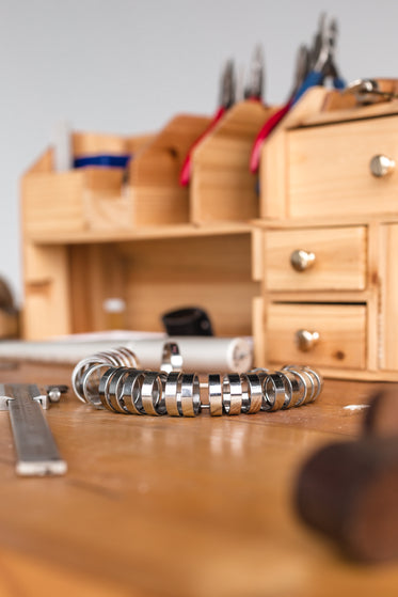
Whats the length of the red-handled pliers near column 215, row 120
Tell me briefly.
I make the red-handled pliers near column 215, row 120 about 4.8 inches.

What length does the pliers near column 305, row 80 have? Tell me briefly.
Roughly 5.8 inches.

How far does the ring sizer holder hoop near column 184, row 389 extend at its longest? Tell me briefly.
Estimated 6.4 inches.

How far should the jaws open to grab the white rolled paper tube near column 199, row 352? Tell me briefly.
roughly 1.1 inches

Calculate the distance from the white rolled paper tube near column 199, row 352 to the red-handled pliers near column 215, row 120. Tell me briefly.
That's roughly 10.3 inches.

